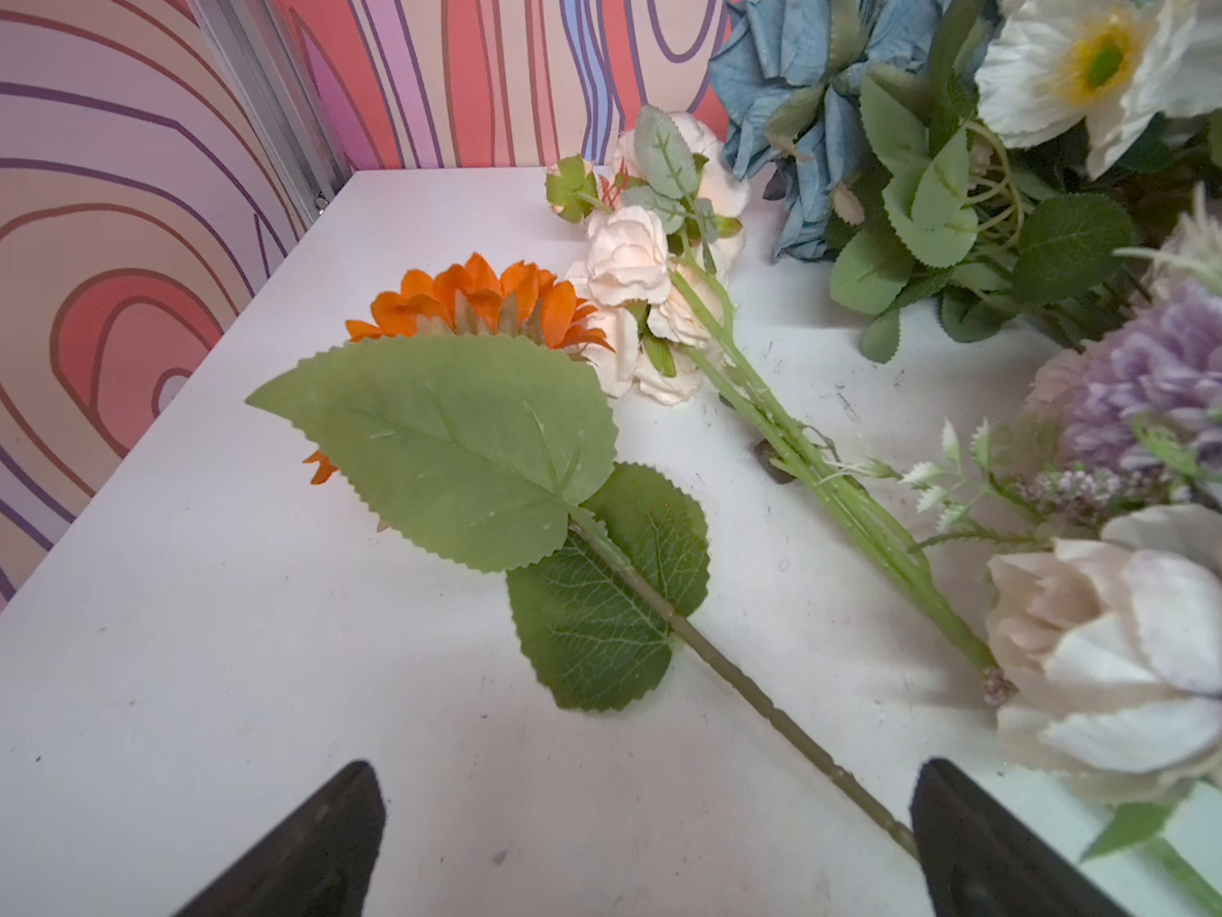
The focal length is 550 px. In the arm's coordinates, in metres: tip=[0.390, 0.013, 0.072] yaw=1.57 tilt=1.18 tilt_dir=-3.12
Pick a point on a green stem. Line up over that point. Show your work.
Green stem: at (1195, 888)
Spot straight below the gripper: (653, 863)
Error right in the picture ~ 0.127 m
Error up in the picture ~ -0.008 m
Picture right, in the arm's axes = (cos(yaw), sin(yaw)) = (cos(1.57), sin(1.57)) = (0.001, 1.000)
Picture up, in the arm's axes = (-sin(yaw), cos(yaw)) = (-1.000, 0.001)
Move = error right * picture right + error up * picture up = 0.127 * (0.001, 1.000) + (-0.008) * (-1.000, 0.001) = (0.008, 0.127) m
Target = tip + move = (0.390, 0.013) + (0.008, 0.127) = (0.398, 0.140) m
Distance to move = sqrt(0.008**2 + 0.127**2) = 0.127 m
Already lined up (within 0.02 m)? 0.127 >= 0.02, so no
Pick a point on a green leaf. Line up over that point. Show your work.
Green leaf: at (464, 431)
Spot straight below the gripper: (653, 863)
Error right in the picture ~ -0.053 m
Error up in the picture ~ 0.094 m
Picture right, in the arm's axes = (cos(yaw), sin(yaw)) = (cos(1.57), sin(1.57)) = (0.001, 1.000)
Picture up, in the arm's axes = (-sin(yaw), cos(yaw)) = (-1.000, 0.001)
Move = error right * picture right + error up * picture up = -0.053 * (0.001, 1.000) + 0.094 * (-1.000, 0.001) = (-0.094, -0.053) m
Target = tip + move = (0.390, 0.013) + (-0.094, -0.053) = (0.296, -0.040) m
Distance to move = sqrt((-0.094)**2 + (-0.053)**2) = 0.108 m
Already lined up (within 0.02 m)? 0.108 >= 0.02, so no
